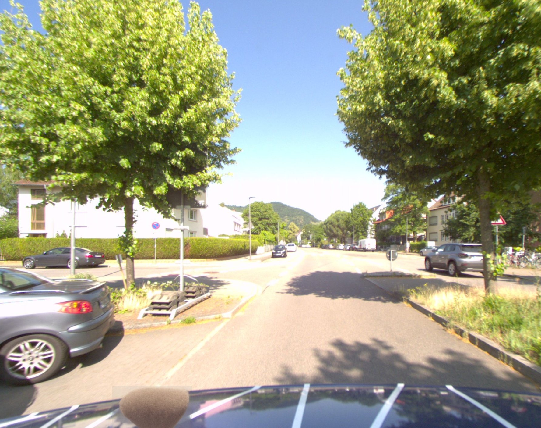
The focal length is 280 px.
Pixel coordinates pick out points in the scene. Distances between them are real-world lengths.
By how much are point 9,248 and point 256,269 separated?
1866 centimetres

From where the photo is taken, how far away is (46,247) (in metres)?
22.5

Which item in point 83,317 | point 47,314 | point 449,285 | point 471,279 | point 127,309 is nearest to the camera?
point 47,314

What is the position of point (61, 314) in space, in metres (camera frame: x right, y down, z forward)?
(-2.44, 1.21, 3.55)

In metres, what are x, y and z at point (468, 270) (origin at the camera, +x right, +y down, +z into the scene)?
(7.93, 2.22, 9.88)

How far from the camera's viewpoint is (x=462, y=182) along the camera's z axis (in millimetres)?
5503

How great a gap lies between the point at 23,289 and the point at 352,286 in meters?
9.22

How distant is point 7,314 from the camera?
341 centimetres

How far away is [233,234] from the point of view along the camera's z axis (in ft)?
156

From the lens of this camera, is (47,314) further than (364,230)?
No

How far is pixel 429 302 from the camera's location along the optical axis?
565 centimetres

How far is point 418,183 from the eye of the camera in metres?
5.96

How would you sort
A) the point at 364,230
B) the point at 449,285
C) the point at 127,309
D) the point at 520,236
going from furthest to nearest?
1. the point at 364,230
2. the point at 520,236
3. the point at 449,285
4. the point at 127,309

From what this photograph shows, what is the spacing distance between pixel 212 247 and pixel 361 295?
16086mm

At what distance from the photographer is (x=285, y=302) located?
7679 mm

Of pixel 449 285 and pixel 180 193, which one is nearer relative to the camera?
pixel 180 193

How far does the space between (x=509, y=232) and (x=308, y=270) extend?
23.7 metres

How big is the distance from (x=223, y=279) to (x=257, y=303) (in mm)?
5842

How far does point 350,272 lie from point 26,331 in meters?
14.2

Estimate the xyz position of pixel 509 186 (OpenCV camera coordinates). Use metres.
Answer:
(4.65, -0.55, 4.88)

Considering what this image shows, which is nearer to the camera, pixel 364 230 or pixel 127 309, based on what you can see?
pixel 127 309

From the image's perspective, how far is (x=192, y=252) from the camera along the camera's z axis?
22.0 metres

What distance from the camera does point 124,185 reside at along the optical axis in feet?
20.8
